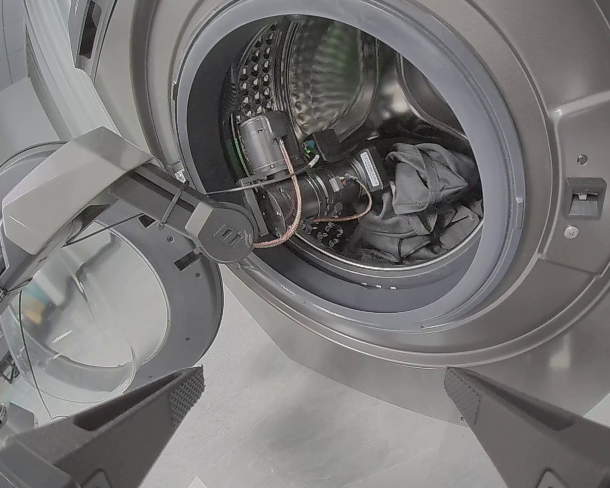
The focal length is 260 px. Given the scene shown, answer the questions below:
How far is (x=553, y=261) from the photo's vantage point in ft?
0.39

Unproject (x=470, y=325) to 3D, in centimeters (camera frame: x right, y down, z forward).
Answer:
(14.5, 7.3, 19.6)

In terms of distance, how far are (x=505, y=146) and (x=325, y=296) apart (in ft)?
0.88

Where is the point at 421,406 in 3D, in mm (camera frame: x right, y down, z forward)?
(203, 289, 385)

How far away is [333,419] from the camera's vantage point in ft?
1.60

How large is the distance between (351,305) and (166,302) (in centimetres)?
26.4

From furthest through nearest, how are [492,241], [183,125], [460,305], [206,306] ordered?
[206,306] > [183,125] > [460,305] > [492,241]

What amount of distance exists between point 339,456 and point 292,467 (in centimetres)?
10.6

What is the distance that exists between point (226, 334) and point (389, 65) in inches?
35.39

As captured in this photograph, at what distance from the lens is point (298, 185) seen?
0.807ft

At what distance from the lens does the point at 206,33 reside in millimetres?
146

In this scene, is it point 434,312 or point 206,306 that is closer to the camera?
point 434,312

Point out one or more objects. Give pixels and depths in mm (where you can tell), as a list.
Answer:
- rubber door seal (487, 159): 109 mm
- clothes (421, 199)

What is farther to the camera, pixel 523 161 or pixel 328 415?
pixel 328 415

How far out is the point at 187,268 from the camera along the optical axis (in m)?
0.34

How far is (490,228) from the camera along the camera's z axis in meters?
0.13

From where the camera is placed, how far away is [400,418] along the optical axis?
43.1 centimetres

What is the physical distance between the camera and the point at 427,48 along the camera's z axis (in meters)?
0.09
